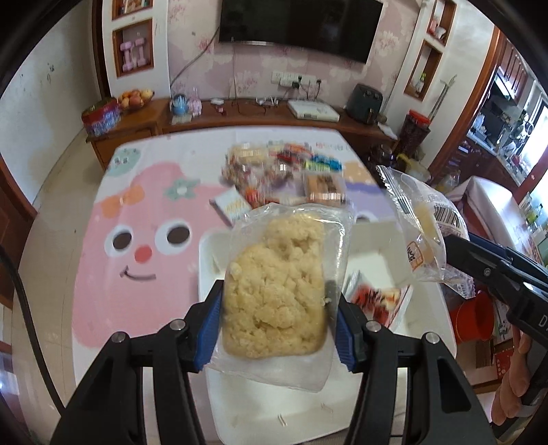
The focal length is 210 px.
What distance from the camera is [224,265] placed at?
28.8 cm

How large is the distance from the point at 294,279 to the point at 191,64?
159.2 cm

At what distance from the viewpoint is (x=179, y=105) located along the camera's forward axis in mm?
1071

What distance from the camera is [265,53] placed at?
1.069m

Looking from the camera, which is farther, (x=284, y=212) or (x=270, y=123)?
(x=270, y=123)

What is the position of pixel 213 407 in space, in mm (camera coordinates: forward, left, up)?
(138, 55, -160)

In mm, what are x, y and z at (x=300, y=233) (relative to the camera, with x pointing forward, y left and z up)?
(105, -14, -1)

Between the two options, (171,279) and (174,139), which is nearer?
(171,279)

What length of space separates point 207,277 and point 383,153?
1.462 metres

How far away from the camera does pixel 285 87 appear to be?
131.9cm

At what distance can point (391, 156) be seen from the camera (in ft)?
4.108

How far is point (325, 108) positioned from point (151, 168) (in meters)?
1.372

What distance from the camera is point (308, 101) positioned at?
1.365m

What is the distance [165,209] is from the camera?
0.353 metres

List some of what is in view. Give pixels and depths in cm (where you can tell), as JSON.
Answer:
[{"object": "small boxed snack", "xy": [233, 205], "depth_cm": 35.0}, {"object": "pink cartoon cloth", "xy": [137, 219], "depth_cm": 33.2}, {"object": "red-and-white packet", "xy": [377, 301], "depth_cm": 23.7}, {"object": "white tray", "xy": [206, 260]}, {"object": "red bucket", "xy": [474, 318]}]

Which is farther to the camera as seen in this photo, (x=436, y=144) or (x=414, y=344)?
(x=436, y=144)

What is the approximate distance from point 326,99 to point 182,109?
1114mm

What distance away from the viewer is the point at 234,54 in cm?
103.8
